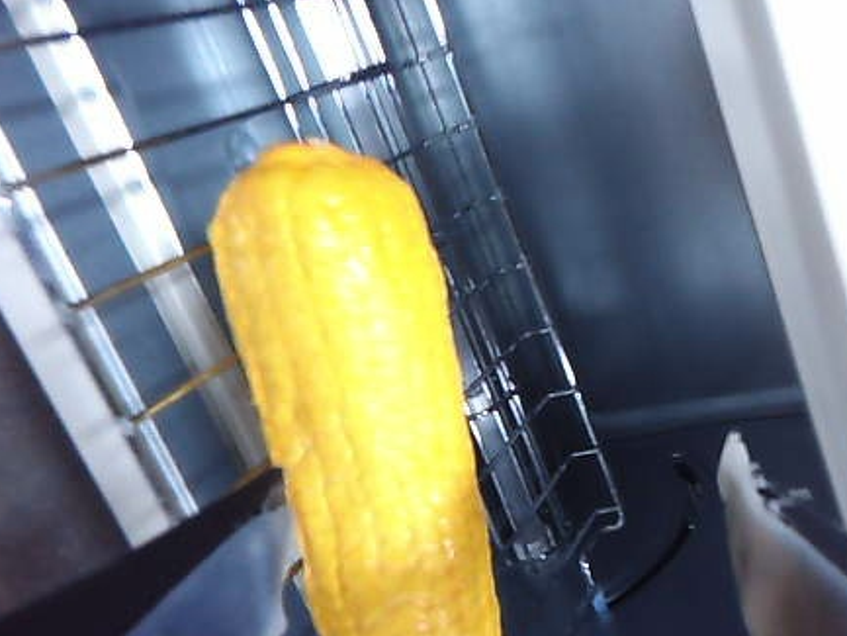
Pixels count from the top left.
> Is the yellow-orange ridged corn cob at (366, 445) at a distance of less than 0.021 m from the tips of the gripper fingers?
no
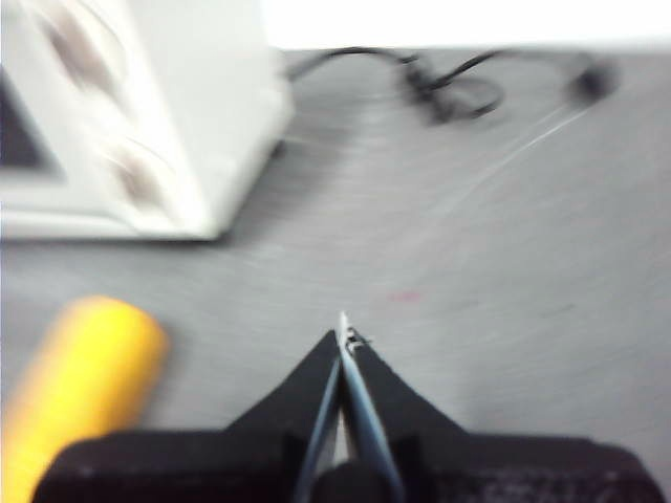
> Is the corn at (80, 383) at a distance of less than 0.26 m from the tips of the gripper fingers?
yes
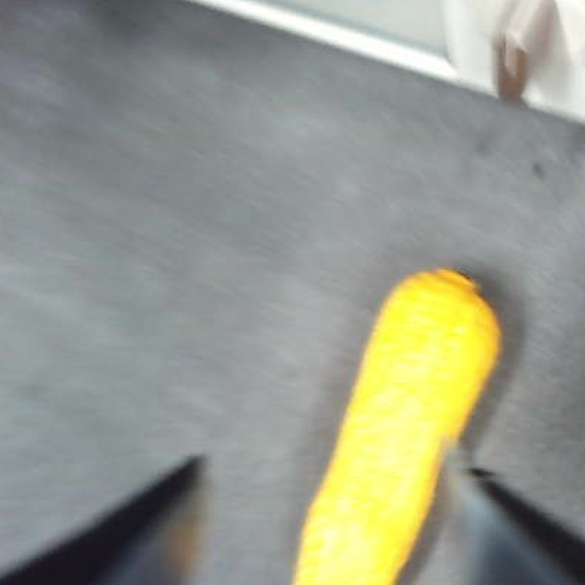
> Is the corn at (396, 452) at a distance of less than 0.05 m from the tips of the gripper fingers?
no
